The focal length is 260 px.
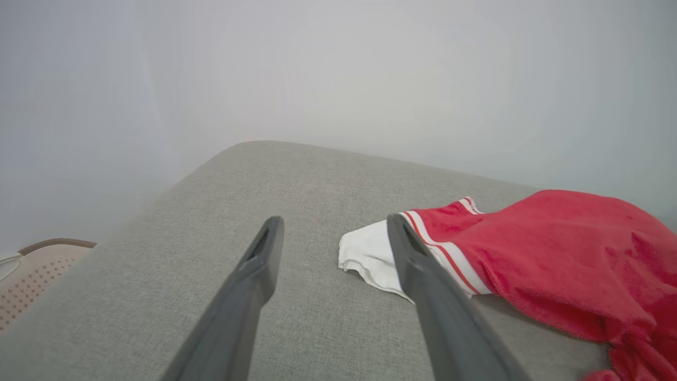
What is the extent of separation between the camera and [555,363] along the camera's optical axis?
0.195m

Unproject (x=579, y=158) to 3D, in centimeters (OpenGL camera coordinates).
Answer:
(54.7, 5.7, -57.0)

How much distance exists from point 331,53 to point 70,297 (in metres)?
0.551

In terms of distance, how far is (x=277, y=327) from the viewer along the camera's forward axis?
209mm

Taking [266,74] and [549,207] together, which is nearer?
[549,207]

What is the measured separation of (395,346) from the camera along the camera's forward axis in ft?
0.661

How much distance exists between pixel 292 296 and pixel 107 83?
0.705m

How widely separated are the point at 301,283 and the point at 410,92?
0.473 meters

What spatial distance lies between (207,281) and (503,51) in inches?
24.20

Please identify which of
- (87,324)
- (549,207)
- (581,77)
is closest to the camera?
(87,324)

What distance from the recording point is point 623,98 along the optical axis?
0.494m

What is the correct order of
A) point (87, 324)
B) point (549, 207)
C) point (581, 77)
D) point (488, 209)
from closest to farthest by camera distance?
point (87, 324) < point (549, 207) < point (488, 209) < point (581, 77)

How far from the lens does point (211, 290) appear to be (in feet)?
0.756

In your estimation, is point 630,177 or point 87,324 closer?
point 87,324

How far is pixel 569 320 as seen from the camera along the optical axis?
19.9 centimetres

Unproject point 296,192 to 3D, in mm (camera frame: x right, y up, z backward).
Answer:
(-56, -13, -354)

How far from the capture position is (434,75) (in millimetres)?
537

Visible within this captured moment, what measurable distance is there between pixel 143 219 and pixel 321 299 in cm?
24.1

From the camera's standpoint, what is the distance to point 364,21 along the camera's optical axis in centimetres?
51.0

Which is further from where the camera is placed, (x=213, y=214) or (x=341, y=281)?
(x=213, y=214)

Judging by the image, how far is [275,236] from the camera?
89mm

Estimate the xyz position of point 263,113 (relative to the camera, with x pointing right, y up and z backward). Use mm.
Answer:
(-187, 176, -655)

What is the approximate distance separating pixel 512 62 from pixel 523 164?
23.5 cm
